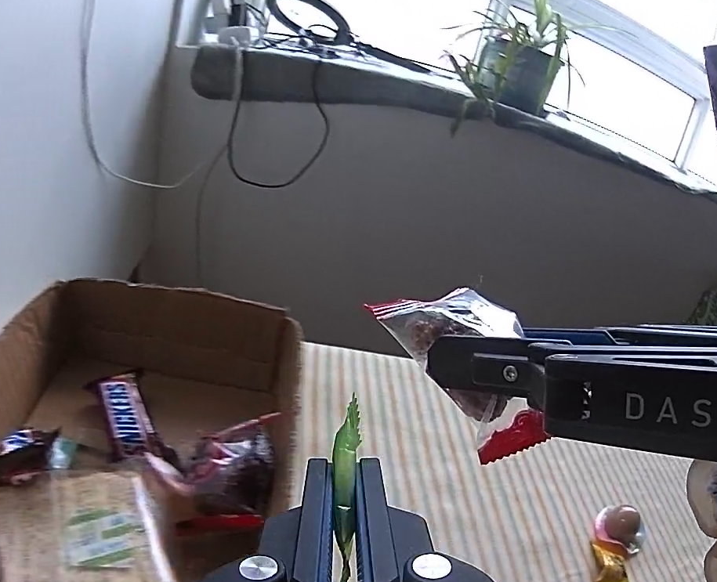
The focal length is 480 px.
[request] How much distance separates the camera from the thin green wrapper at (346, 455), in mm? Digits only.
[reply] 120
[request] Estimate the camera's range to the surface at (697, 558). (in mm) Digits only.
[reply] 255
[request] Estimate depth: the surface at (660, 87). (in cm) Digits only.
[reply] 137.9
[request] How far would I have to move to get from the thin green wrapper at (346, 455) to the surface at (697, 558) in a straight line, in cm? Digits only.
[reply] 33.2
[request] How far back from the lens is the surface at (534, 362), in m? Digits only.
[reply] 0.129
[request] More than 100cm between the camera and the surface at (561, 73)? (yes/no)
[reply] no
